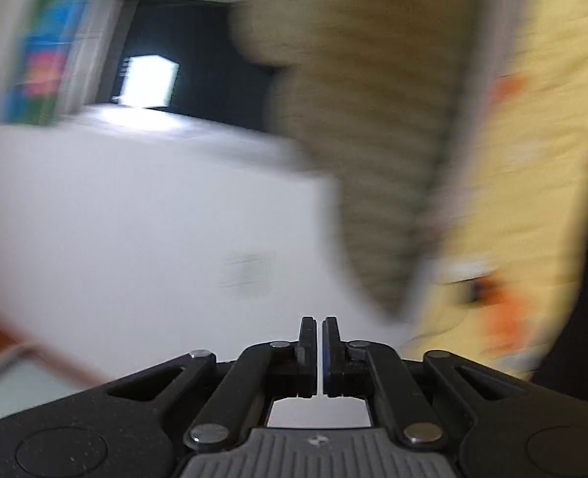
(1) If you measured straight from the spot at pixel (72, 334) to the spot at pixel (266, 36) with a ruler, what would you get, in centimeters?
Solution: Best guess: 154.5 cm.
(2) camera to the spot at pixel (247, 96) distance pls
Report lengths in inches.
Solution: Depth: 47.5 in.
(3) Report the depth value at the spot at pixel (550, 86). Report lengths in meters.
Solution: About 0.437 m from the camera.
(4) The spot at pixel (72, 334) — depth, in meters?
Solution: Roughly 1.487 m.
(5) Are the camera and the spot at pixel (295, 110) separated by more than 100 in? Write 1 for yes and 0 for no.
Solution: 0
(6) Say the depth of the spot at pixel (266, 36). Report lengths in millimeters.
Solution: Maybe 1046 mm.
